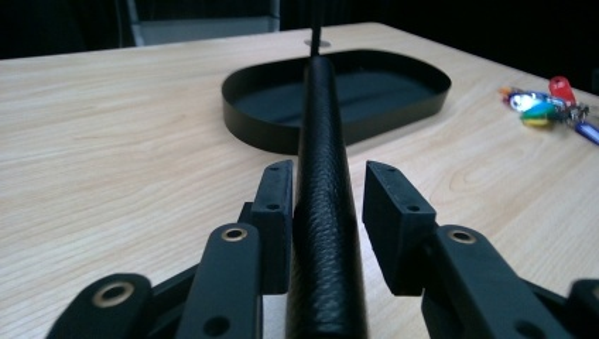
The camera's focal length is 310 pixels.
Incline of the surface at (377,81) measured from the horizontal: 2°
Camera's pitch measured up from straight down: 52°
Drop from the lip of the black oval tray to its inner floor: 3 centimeters
